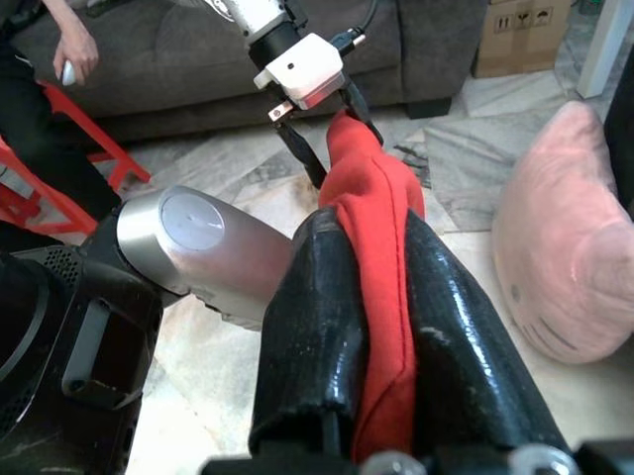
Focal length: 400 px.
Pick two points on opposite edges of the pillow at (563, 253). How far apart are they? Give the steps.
Actual span: about 44.0 cm
Opposite edges: (563, 107), (563, 361)
Apparent span = 361 - 107 = 254 px
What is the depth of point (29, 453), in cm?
17.8
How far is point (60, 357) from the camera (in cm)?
19.5
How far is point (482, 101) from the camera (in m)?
1.207
